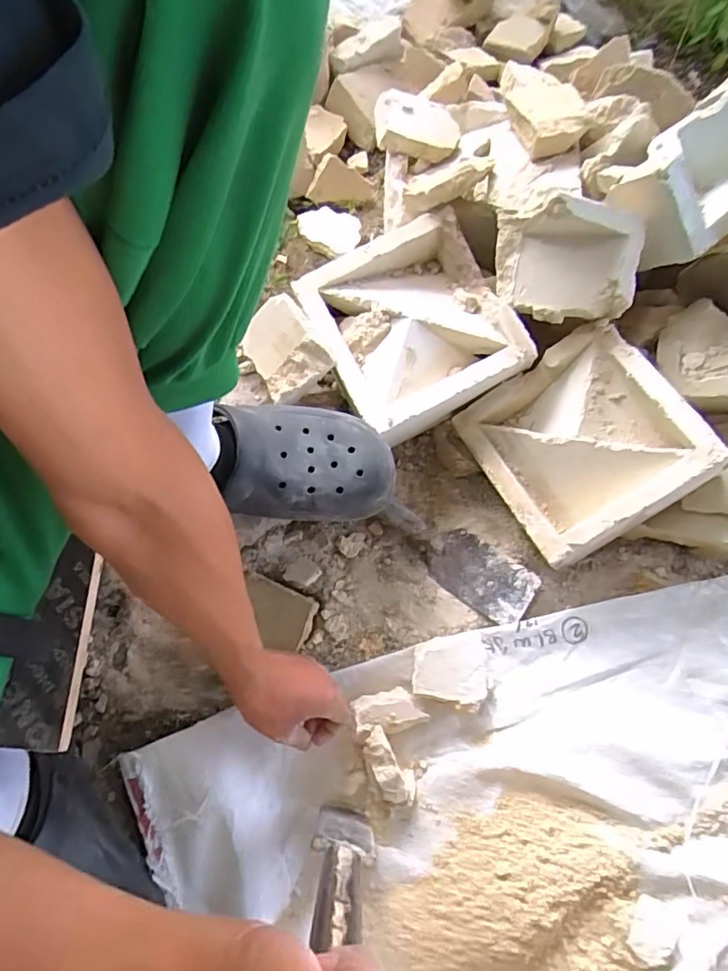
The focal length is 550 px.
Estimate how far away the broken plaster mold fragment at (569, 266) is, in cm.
56.8
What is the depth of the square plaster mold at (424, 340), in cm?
61.5
